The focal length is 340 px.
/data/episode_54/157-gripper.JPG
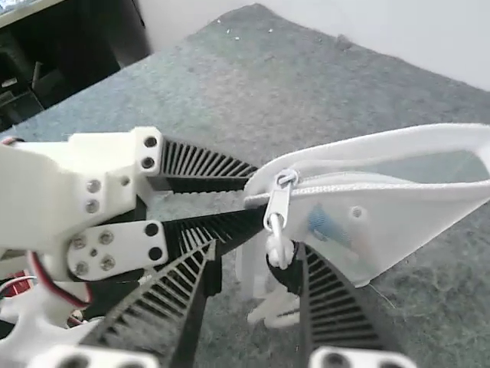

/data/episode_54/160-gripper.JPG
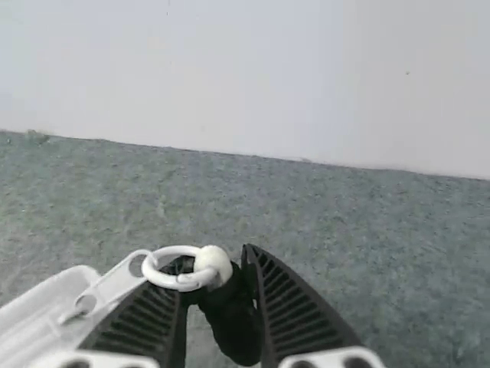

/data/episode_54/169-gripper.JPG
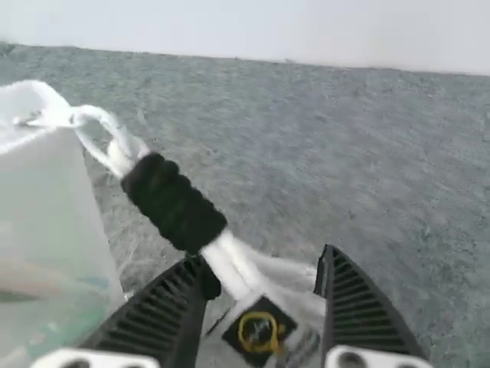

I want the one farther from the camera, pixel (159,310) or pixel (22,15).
pixel (22,15)

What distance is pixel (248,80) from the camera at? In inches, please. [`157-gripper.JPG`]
22.8 in

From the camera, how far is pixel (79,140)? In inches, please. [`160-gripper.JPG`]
20.7 in

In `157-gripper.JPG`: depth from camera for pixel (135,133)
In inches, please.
7.0 in

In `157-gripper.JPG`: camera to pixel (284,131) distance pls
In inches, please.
19.1 in

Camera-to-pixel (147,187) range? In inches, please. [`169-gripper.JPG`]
4.2 in

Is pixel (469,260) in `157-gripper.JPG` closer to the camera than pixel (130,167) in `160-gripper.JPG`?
yep

